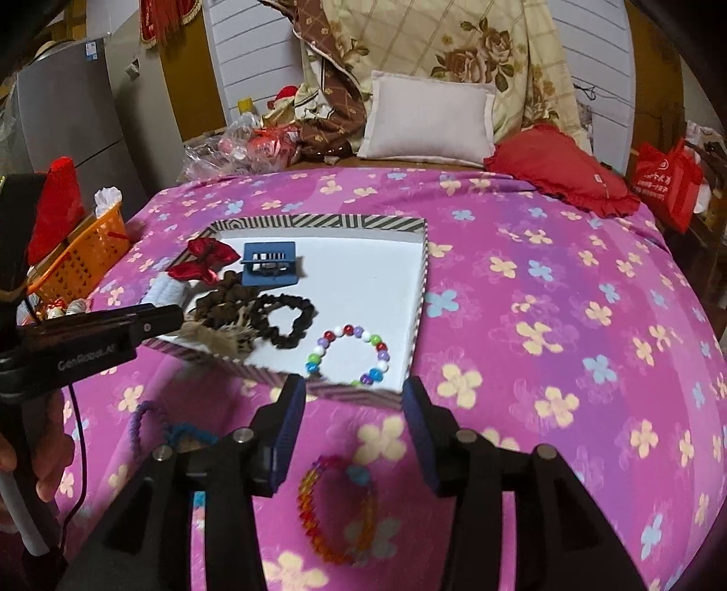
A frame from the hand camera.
If you measured from the camera, would point (497,260) or point (332,493) be closer? Answer in a sentence.
Answer: Between point (497,260) and point (332,493), the one closer to the camera is point (332,493).
If you measured from the camera, would point (245,147) or point (221,212) be closer? Answer in a sentence.
Answer: Between point (245,147) and point (221,212), the one closer to the camera is point (221,212).
If you measured from the camera, would point (495,151) or point (432,292) be closer? Answer in a sentence.
Answer: Between point (495,151) and point (432,292), the one closer to the camera is point (432,292).
Find the distance between point (384,102) and the camera. Answer in a sentence.
Answer: The camera sees point (384,102) at a depth of 70.6 centimetres.
Give the 3D distance separating point (384,102) and point (497,260). Answer in a sentence.
Answer: The vector from point (384,102) to point (497,260) has a length of 72.9 centimetres.
From point (221,212), how far is point (245,147)? Tell me briefly.
Answer: Straight-line distance, point (221,212) to point (245,147): 45.2 centimetres.
Estimate the real-world distance between point (495,151) and point (432,292). Answer in a sentence.
Answer: distance from point (495,151) to point (432,292) is roughly 64.6 centimetres
